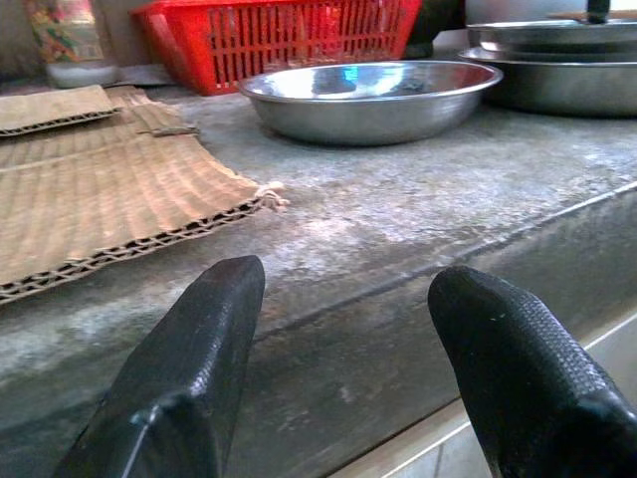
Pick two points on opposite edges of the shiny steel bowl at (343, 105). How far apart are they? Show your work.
Real size ≈ 12.2 cm
Edge pixels: (257, 110), (480, 98)
Size in pixels = √((480 − 257)² + (110 − 98)²) = 223 px
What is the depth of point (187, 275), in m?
0.117
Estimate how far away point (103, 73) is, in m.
0.447
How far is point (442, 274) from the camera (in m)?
0.107
